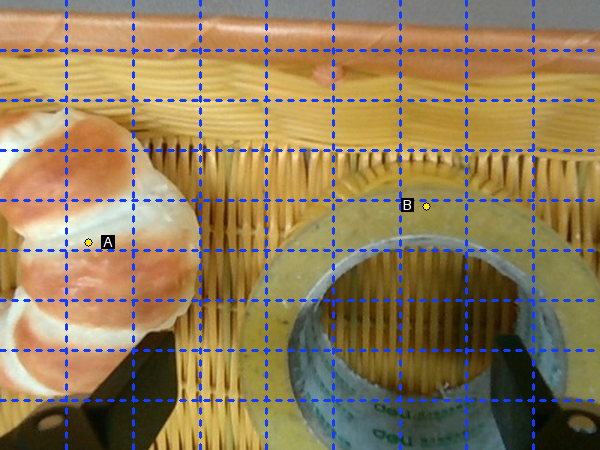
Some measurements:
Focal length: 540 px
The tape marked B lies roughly 2.3 inches from the fingertips.
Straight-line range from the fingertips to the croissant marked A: 3.2 inches.
